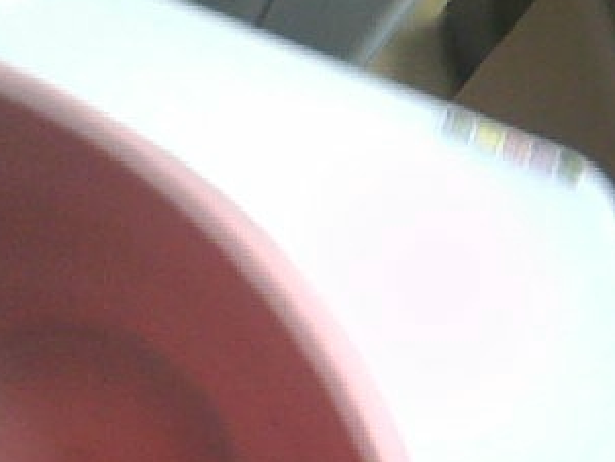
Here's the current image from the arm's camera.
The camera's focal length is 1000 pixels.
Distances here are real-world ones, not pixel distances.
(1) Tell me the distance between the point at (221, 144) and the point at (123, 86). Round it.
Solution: The distance is about 7 centimetres.
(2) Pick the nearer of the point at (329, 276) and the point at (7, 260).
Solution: The point at (7, 260) is closest.
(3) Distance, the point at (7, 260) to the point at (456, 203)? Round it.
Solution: That's roughly 61 centimetres.
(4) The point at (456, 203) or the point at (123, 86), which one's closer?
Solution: The nearer one is the point at (123, 86).
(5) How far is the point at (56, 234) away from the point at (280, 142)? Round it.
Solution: Looks like 54 centimetres.
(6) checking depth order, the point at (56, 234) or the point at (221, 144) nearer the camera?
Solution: The point at (56, 234).
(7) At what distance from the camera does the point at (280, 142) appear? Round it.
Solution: 68 centimetres, roughly.
